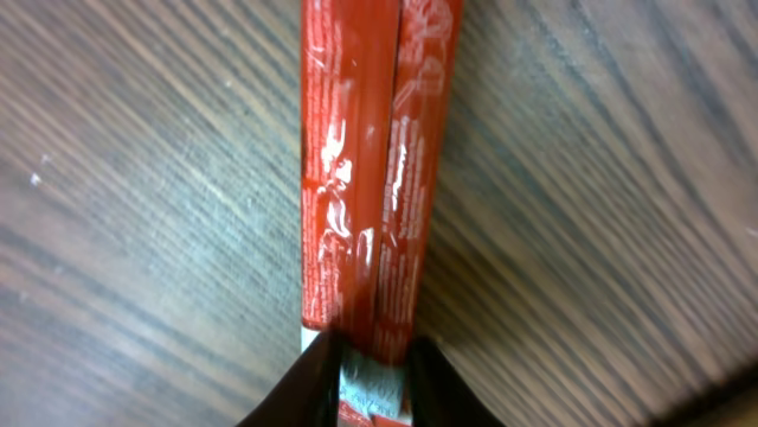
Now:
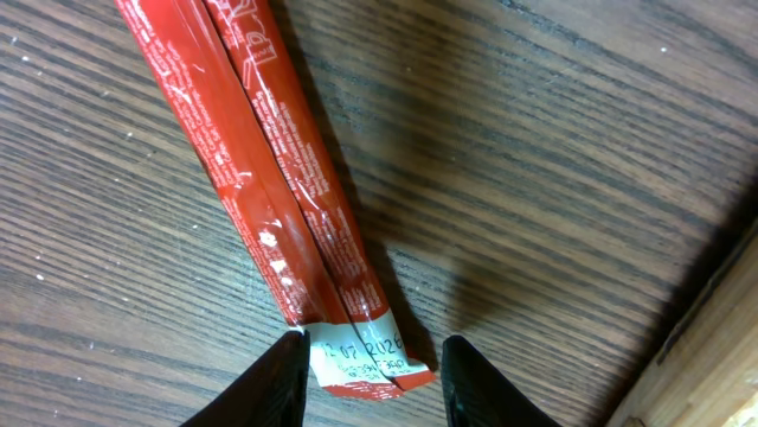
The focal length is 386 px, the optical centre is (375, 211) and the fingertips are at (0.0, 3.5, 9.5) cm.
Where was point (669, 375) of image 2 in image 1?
out of view
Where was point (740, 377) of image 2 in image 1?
out of view
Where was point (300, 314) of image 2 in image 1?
[323, 322]
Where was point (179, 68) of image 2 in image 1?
[333, 49]
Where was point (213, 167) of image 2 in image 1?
[313, 157]
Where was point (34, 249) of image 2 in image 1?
[46, 148]
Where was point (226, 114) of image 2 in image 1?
[358, 118]
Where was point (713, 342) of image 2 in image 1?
out of view
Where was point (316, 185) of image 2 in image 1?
[409, 228]
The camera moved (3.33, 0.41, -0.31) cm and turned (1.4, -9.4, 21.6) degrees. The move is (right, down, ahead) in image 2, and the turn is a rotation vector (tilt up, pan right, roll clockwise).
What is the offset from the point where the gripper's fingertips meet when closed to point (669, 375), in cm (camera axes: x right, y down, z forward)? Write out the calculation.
Same point in image 1: out of view, so can't triangulate
Estimated depth ≈ 8.7 cm
Right of the camera = (x − centre x) × depth ÷ focal length = (669 − 375) × 8.7 ÷ 386 = 6.6 cm
Down from the camera = (y − centre y) × depth ÷ focal length = (375 − 211) × 8.7 ÷ 386 = 3.7 cm
From the fingertips = (right, down, depth) − fingertips = (6.6, 3.7, 8.7) − (0.0, 3.5, 9.5) = (6.6, 0.2, -0.8) cm
If I closed now, would that point be between the fingertips? no
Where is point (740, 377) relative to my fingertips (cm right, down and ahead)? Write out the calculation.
Same point in image 1: out of view, so can't triangulate
Estimated depth ≈ 7.5 cm
Right of the camera = (x − centre x) × depth ÷ focal length = (740 − 375) × 7.5 ÷ 386 = 7.1 cm
Down from the camera = (y − centre y) × depth ÷ focal length = (377 − 211) × 7.5 ÷ 386 = 3.2 cm
From the fingertips = (right, down, depth) − fingertips = (7.1, 3.2, 7.5) − (0.0, 3.5, 9.5) = (7.1, -0.3, -2.0) cm
If I closed now, would that point be between the fingertips? no
